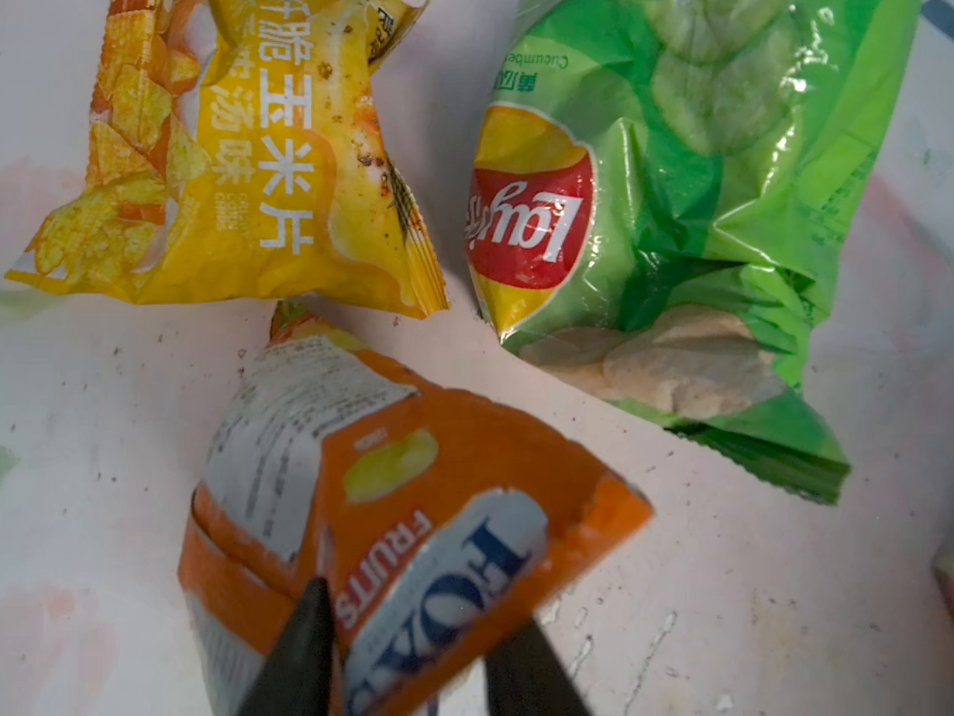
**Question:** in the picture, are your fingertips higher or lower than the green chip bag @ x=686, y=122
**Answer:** lower

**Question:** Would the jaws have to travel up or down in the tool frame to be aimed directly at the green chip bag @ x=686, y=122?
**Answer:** up

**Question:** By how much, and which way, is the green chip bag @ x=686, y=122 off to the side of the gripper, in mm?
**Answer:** 79 millimetres right

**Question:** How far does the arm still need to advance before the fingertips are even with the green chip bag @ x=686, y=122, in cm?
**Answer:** about 9 centimetres

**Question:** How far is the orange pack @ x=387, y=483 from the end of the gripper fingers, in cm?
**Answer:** about 2 centimetres

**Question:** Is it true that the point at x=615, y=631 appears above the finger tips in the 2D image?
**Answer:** no

